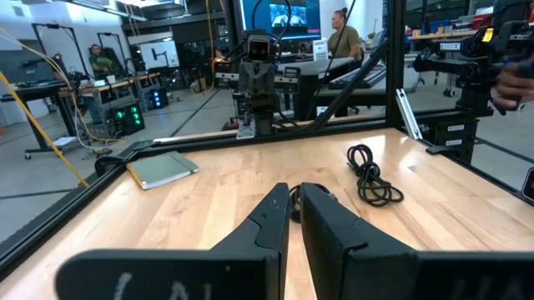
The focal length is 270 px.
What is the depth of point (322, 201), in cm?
8.7
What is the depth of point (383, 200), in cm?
42.5
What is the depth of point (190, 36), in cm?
546.1
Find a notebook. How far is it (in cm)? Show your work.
Position in the image: (162, 169)
Opposite edges: (133, 178), (188, 159)
Size in the image = sqrt((188 - 133)^2 + (178 - 159)^2) = 58 px
True size ≈ 13.2 cm
Distance from the camera = focal length * true size / size in the image = 270 * 13.2 / 58 = 61.4 cm
